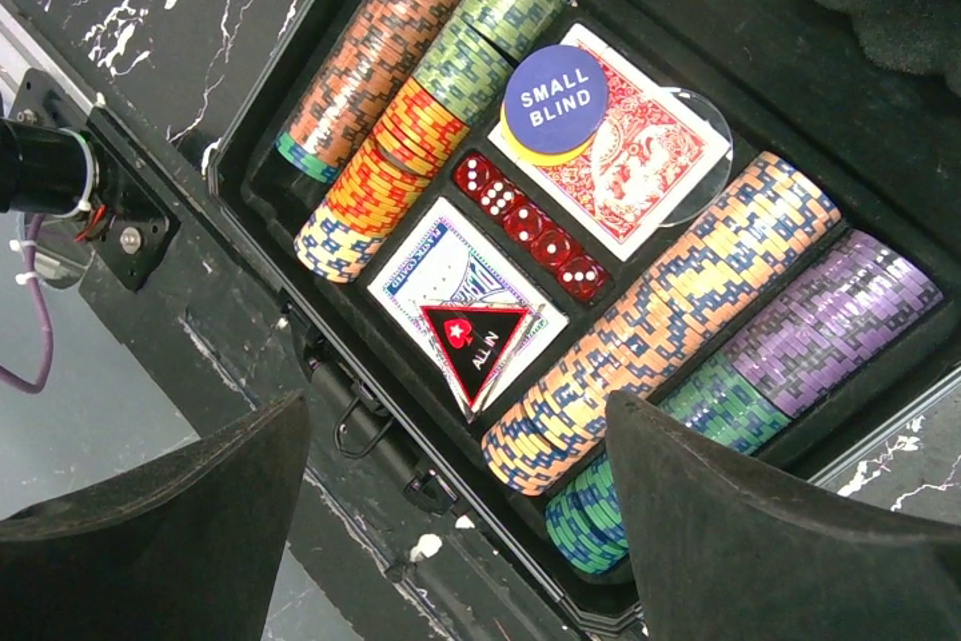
the case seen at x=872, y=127 offset from gripper (L/R): Right by 141mm
axial distance tip to the case: 92mm
